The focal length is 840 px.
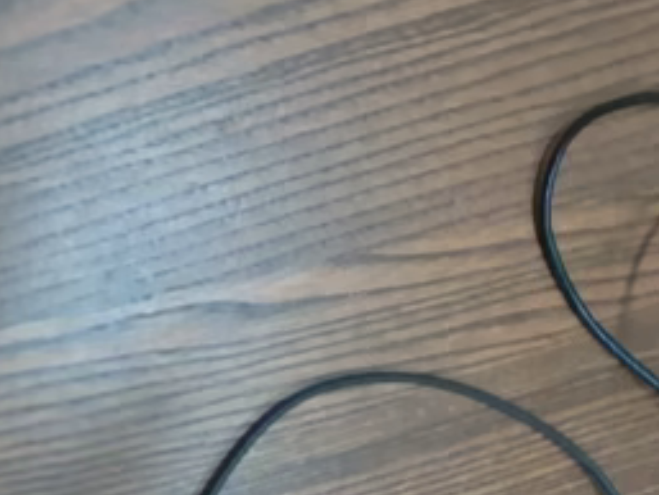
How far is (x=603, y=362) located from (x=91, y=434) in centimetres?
22.3

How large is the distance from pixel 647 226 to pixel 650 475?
113mm

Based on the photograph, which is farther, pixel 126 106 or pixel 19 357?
pixel 126 106

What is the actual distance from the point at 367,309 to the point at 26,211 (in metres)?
0.13

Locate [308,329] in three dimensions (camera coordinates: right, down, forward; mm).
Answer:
(-8, 32, 322)

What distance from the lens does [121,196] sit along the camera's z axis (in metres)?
0.30

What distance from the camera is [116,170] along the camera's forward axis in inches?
11.75

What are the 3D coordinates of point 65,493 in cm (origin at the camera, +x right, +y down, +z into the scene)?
(-9.2, 8.6, 28.2)

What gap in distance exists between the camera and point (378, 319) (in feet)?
1.09

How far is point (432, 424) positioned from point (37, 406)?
154mm

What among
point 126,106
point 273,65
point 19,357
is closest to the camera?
point 19,357

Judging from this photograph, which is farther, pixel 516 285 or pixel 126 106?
pixel 516 285

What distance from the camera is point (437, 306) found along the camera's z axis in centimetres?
34.4

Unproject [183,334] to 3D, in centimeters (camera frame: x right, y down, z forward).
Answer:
(-5.4, 3.2, 30.3)

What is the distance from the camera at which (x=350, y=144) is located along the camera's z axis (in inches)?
13.17

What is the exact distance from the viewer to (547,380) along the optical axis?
0.36 meters

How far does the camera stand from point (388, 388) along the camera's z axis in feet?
1.09

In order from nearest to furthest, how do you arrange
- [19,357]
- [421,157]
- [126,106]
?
[19,357]
[126,106]
[421,157]

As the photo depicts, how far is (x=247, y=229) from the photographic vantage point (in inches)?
12.42

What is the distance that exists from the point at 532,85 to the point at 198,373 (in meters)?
0.19

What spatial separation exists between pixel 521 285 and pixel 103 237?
0.18 metres

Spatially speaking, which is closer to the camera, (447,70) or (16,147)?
(16,147)

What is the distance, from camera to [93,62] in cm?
29.9
